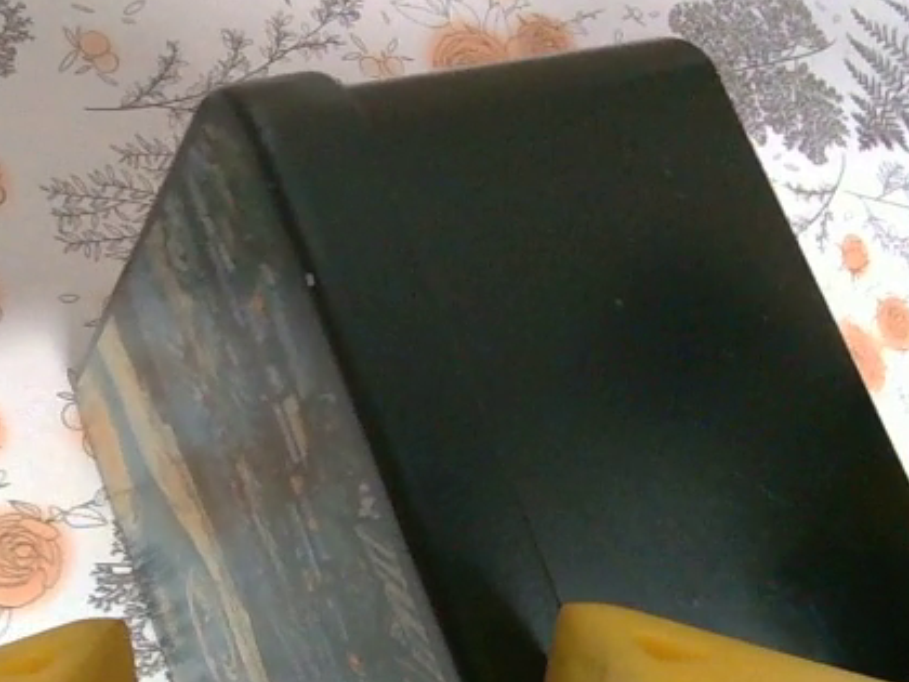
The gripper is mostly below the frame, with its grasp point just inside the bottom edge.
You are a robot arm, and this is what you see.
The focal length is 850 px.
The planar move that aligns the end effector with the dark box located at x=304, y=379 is 1 centimeter left and 2 centimeters up.
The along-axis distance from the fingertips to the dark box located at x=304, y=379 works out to 3 centimeters.
